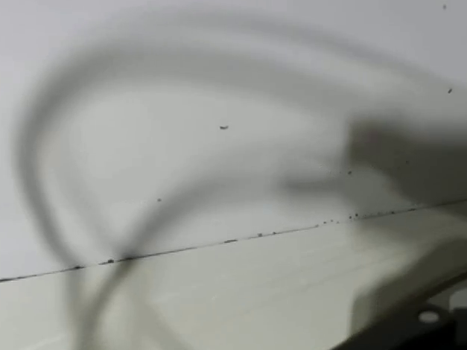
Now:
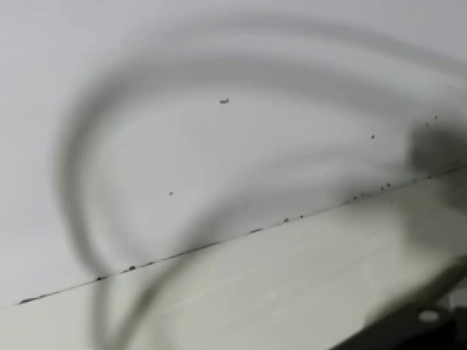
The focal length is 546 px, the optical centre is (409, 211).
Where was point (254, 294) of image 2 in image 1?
[223, 300]
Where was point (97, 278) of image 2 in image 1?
[73, 268]
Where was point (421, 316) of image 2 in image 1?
on the gripper
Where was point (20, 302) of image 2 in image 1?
out of view
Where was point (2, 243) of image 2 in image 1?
out of view
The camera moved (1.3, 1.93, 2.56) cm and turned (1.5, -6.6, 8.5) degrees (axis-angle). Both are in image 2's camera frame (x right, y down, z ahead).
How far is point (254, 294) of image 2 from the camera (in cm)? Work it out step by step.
Same point in image 1: (223, 300)
Lens distortion: small
Without the rotation = (223, 300) rotated by (-1.5, 6.6, -8.5) degrees = (306, 333)
Shift in x = 306 - 254 = 52 px
Pixels from centre = 306 - 409 = -103 px
Depth = (focal length * move right - pixels from centre * move ahead) / shift = (546 * 1.3 - (-103) * 2.56) / 52 = (709.8 - (-263.68)) / 52 = 973.48 / 52 = 18.7 cm
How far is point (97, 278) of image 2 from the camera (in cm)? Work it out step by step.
Same point in image 1: (73, 268)
Lens distortion: small
Without the rotation = (73, 268) rotated by (-1.5, 6.6, -8.5) degrees = (165, 321)
Shift in x = 165 - 97 = 68 px
Pixels from centre = 165 - 409 = -244 px
Depth = (focal length * move right - pixels from centre * move ahead) / shift = (546 * 1.3 - (-244) * 2.56) / 68 = (709.8 - (-624.64)) / 68 = 1334.44 / 68 = 19.6 cm
